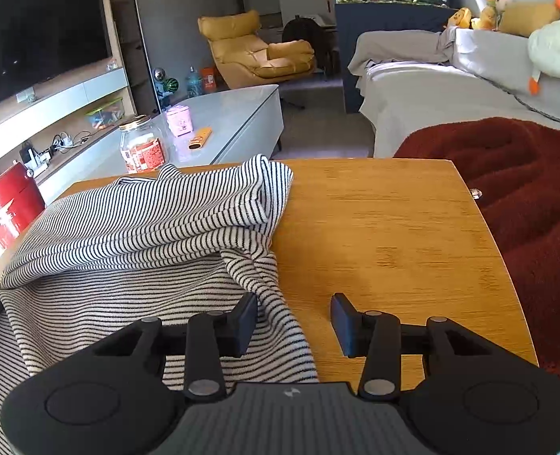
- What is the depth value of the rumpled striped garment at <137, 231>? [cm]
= 20.5
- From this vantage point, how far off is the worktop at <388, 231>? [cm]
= 21.6
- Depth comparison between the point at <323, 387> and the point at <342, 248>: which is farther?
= point at <342, 248>
